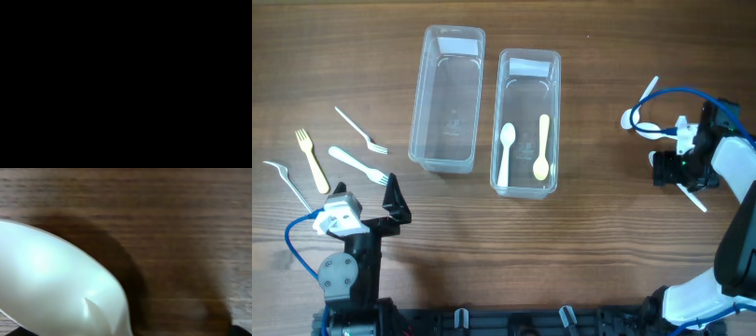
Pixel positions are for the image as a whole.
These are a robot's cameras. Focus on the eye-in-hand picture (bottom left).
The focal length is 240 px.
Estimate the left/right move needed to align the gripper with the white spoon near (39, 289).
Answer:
left by 3.3 cm
